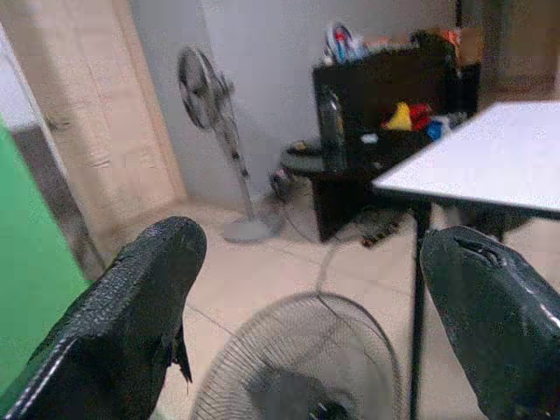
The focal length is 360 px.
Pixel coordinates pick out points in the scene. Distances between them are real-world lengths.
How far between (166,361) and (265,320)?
1.963 feet

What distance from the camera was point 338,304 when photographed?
655 millimetres

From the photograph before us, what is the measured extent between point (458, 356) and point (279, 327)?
0.610 metres

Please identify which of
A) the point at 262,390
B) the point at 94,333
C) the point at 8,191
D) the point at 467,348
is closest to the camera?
the point at 94,333

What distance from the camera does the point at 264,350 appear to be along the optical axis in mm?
649

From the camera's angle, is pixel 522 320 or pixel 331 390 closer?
pixel 522 320

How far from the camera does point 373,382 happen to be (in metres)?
0.627

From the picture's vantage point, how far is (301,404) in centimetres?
61.9

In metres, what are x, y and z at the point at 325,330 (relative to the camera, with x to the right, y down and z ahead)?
(0.078, 0.223, 0.669)

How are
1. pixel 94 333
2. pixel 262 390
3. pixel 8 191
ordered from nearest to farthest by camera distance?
1. pixel 94 333
2. pixel 8 191
3. pixel 262 390

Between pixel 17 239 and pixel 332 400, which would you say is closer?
pixel 17 239

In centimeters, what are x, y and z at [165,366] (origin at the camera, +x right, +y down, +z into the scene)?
(-2.5, 3.3, 7.6)

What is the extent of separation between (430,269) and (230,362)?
58.5 centimetres

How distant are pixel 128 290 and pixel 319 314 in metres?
0.638

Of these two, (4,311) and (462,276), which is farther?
(4,311)

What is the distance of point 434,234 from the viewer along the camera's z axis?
0.095 m

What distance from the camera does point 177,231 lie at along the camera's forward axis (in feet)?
0.287

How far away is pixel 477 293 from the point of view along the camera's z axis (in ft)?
0.247

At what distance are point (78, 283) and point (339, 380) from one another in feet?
1.615

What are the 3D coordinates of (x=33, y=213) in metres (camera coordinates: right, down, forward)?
(-0.212, 0.002, 0.298)

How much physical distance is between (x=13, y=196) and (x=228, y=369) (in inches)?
17.45

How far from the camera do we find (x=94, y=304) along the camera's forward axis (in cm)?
6.2

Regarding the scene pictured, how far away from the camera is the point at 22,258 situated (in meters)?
0.297
